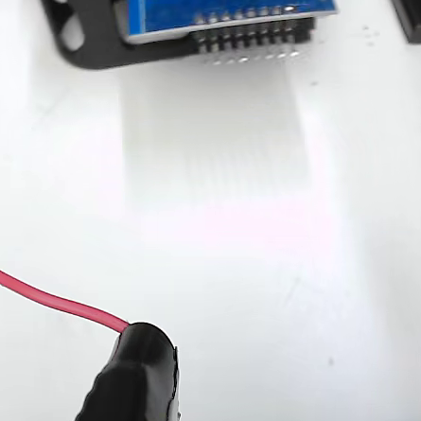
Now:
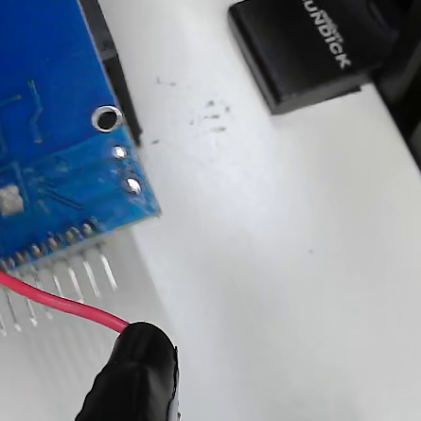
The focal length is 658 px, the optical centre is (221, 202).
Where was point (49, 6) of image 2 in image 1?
out of view
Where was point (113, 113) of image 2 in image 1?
out of view
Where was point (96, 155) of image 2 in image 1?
out of view
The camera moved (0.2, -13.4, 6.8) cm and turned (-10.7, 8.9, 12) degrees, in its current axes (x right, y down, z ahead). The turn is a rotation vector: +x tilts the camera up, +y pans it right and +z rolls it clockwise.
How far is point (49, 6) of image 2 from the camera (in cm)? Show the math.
Same point in image 1: out of view, so can't triangulate
Depth ≈ 14.5 cm
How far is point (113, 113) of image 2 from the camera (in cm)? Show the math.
Same point in image 1: out of view, so can't triangulate
Depth ≈ 14.3 cm
